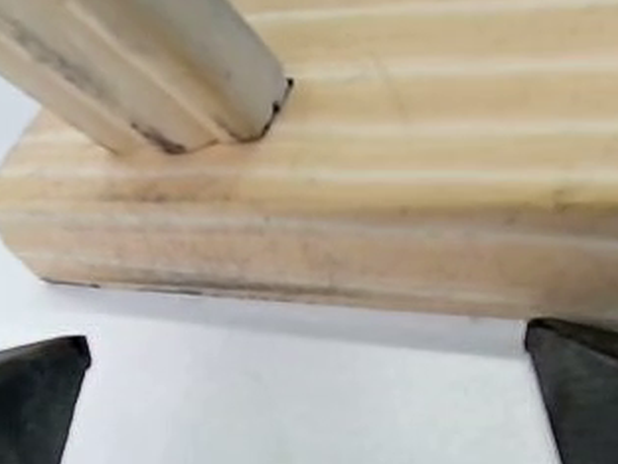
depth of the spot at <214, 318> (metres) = 0.139
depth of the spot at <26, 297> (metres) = 0.170
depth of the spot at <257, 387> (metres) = 0.122
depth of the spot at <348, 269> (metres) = 0.117
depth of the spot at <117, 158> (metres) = 0.143
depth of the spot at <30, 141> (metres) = 0.168
